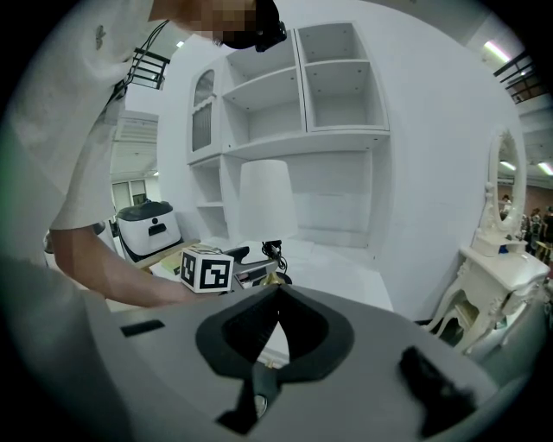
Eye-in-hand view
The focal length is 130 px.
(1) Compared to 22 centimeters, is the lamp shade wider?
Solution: No
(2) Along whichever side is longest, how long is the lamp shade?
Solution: 17.6 centimeters
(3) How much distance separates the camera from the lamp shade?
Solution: 27.5 centimeters
